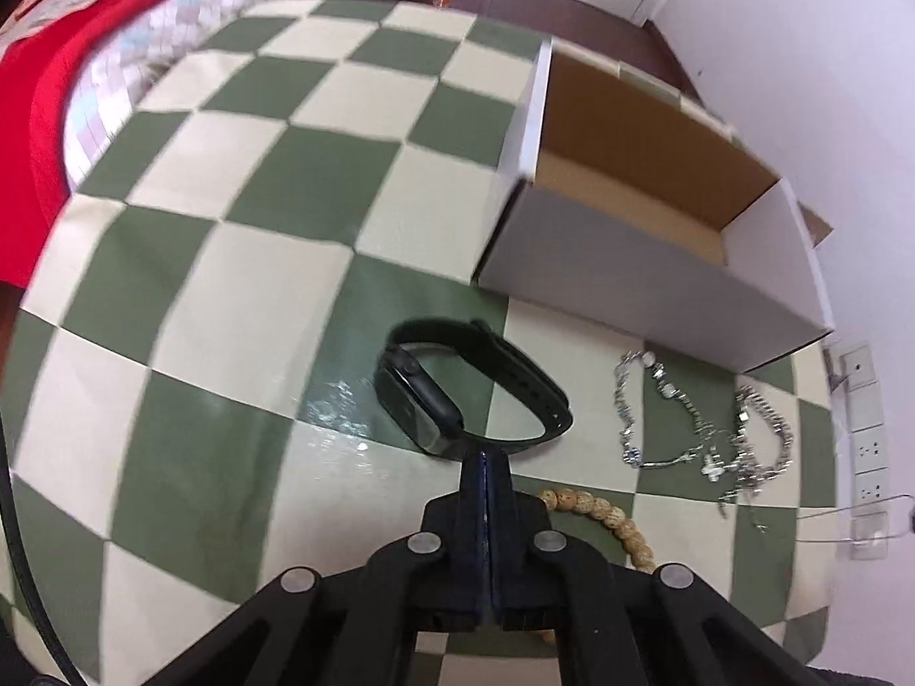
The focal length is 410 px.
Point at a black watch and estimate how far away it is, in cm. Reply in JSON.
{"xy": [405, 388], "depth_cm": 13.7}
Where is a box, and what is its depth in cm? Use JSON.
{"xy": [600, 239], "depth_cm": 14.5}
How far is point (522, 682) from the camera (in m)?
0.131
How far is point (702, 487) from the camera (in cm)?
18.5
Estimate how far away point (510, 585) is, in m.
0.070
